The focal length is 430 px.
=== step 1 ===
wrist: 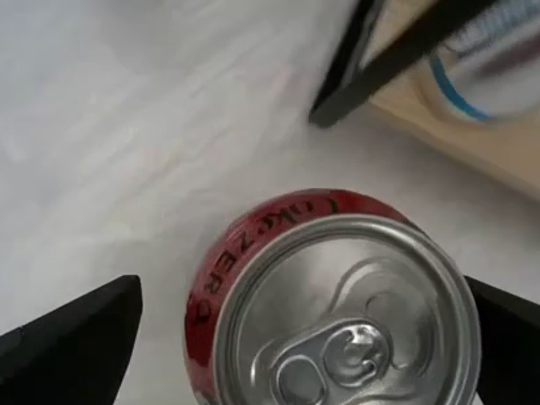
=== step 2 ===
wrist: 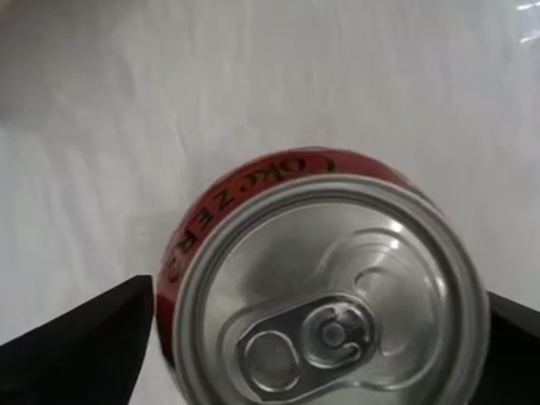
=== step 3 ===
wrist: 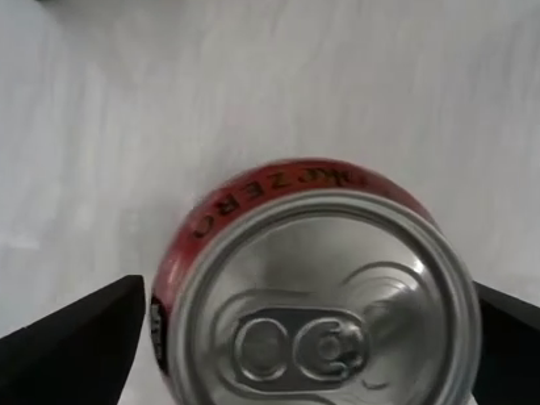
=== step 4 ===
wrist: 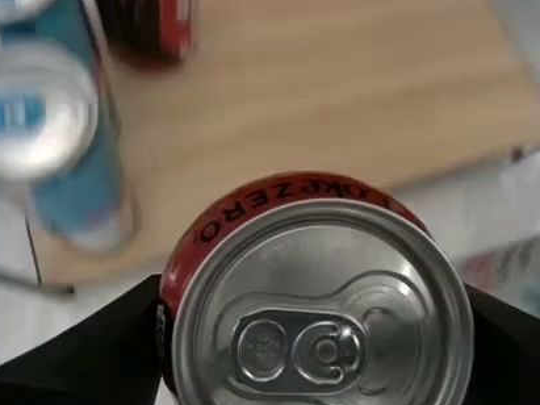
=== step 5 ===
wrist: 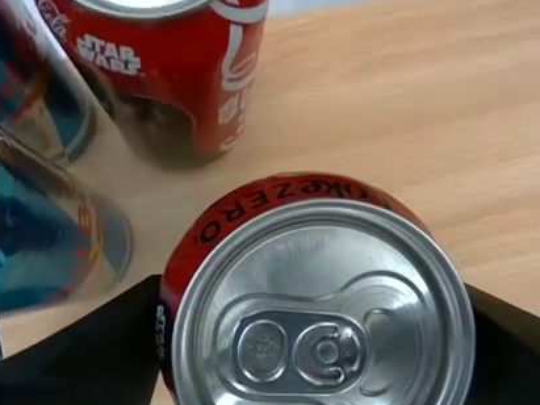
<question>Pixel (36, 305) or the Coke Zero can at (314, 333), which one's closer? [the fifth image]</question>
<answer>The Coke Zero can at (314, 333).</answer>
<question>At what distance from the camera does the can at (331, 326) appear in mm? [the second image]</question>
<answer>I'd say 74 mm.</answer>
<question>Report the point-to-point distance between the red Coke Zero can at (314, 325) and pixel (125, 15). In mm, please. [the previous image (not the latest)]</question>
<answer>231 mm</answer>
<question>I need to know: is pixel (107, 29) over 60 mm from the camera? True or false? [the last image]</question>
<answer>True.</answer>
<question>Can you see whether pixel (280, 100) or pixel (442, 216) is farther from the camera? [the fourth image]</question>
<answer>That would be pixel (442, 216).</answer>
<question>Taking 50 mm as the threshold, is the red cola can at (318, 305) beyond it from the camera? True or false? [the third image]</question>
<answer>True.</answer>
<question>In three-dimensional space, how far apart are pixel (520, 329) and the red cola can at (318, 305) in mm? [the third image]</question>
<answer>Straight line: 37 mm.</answer>
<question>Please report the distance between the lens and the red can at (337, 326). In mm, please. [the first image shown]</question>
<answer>Around 81 mm.</answer>
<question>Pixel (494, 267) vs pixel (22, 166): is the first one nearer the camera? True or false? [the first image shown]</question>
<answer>False.</answer>
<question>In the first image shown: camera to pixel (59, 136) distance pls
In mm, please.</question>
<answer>Looks like 188 mm.</answer>
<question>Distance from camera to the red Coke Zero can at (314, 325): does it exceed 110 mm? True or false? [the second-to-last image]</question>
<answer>False.</answer>
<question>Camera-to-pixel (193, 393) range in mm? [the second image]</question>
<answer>72 mm, roughly.</answer>
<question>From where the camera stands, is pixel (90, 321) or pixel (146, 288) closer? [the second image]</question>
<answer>That would be pixel (90, 321).</answer>
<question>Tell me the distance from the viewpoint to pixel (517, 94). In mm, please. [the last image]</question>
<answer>Maybe 243 mm.</answer>
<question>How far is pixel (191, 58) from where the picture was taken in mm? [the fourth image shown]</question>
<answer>Close to 308 mm.</answer>
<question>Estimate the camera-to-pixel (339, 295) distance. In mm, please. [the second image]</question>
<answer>Approximately 74 mm.</answer>
